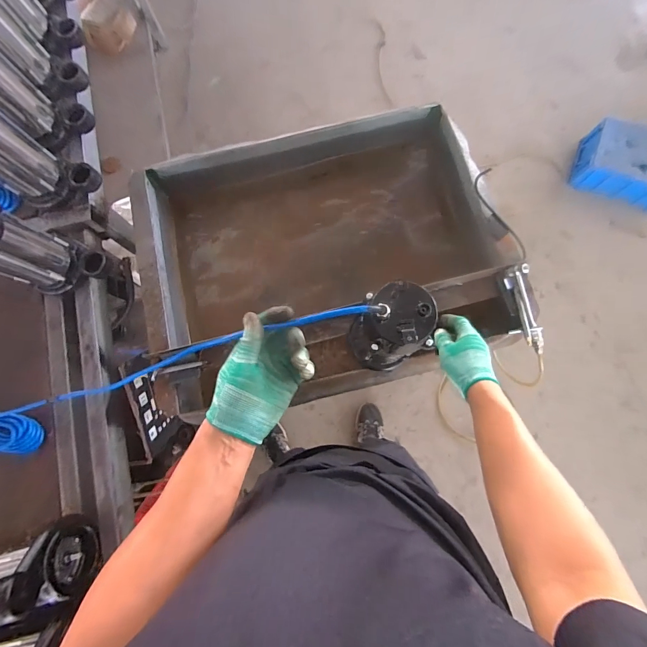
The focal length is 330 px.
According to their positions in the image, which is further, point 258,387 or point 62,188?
point 62,188

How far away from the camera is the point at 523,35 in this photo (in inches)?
75.89

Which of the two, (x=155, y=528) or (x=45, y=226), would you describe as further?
(x=45, y=226)

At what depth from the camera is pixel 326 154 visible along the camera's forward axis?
831 mm

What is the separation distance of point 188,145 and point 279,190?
3.054ft

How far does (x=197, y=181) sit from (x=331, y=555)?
80.5cm

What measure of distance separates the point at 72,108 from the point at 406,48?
1.641 m

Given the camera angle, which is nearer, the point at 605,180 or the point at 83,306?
the point at 83,306

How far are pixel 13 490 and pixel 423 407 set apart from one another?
1.208 meters

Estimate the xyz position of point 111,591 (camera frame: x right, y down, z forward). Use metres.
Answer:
(-0.201, 0.254, 0.313)

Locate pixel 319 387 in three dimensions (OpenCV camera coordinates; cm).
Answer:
(-0.7, 12.2, 63.1)

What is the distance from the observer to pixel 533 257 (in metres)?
1.432

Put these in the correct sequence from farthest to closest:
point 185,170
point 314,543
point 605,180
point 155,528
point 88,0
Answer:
point 88,0 → point 605,180 → point 185,170 → point 155,528 → point 314,543

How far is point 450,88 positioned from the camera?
159.8 cm

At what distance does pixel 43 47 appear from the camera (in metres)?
0.726

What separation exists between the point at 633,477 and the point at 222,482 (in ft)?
5.254

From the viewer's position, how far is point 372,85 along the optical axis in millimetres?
1641

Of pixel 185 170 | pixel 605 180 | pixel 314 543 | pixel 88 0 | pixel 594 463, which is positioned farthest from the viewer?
pixel 88 0

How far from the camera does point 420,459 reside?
132.1 centimetres

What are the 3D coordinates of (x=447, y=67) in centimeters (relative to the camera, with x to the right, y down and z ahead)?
(63.1, -130.2, 167.5)

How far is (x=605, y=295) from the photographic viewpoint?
1393mm

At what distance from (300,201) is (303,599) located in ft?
2.711

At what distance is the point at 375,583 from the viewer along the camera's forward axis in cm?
24.1
